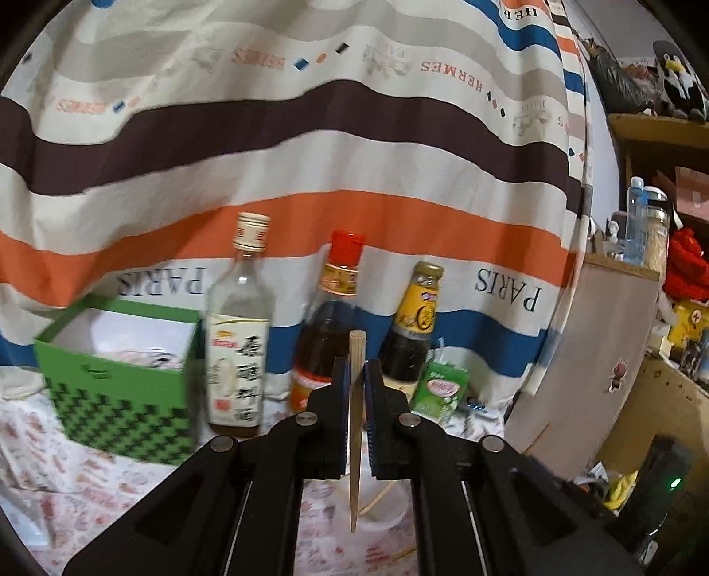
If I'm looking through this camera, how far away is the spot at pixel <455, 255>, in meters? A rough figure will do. 0.34 meters
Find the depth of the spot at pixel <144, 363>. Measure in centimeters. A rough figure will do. 17 centimeters
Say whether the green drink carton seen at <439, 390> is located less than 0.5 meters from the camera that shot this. yep
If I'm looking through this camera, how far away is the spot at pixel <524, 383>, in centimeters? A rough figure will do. 40 centimeters
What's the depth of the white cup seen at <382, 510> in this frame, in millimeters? 269 millimeters
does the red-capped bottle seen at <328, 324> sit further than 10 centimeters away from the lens yep
